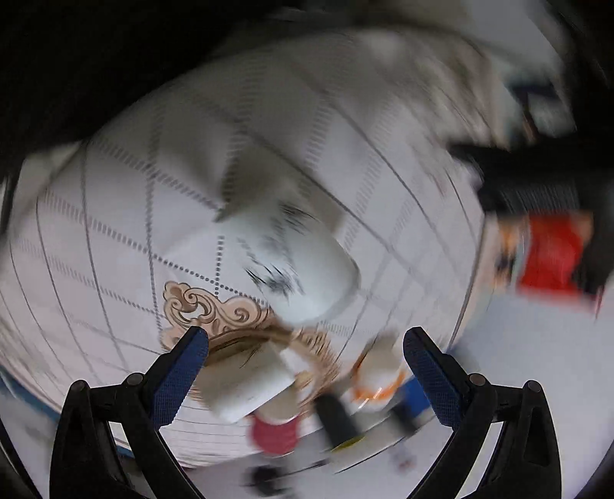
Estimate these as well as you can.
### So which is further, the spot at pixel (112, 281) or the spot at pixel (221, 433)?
the spot at pixel (221, 433)

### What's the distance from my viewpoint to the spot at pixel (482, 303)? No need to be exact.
22 in

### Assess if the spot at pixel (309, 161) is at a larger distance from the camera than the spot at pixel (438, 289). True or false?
false

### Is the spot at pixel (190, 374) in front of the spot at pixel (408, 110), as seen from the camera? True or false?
true

